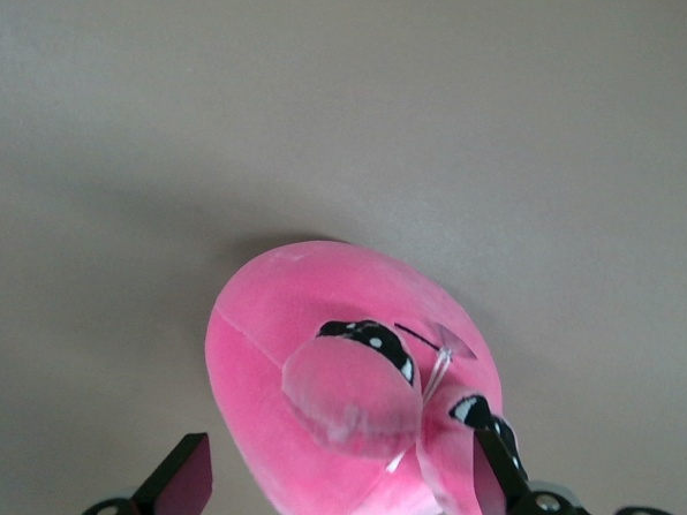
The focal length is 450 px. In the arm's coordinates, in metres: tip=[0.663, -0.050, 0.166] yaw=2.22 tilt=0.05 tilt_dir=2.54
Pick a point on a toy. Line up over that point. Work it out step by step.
Toy: pixel (354, 379)
Where the gripper would land: (342, 439)
Error right in the image ≈ 0.005 m
Error up in the image ≈ 0.023 m
Image right, in the arm's axes = (cos(yaw), sin(yaw)) = (cos(2.22), sin(2.22)) = (-0.605, 0.797)
Image up, in the arm's axes = (-sin(yaw), cos(yaw)) = (-0.797, -0.605)
Move = error right × image right + error up × image up = 0.005 × (-0.605, 0.797) + 0.023 × (-0.797, -0.605) = (-0.021, -0.010) m
New position = tip + move = (0.663, -0.050) + (-0.021, -0.010) = (0.642, -0.060) m
Length of the move = √((-0.021)² + (-0.010)²) = 0.023 m
Lined up to begin with (within 0.02 m)? 0.023 ≥ 0.02, so no
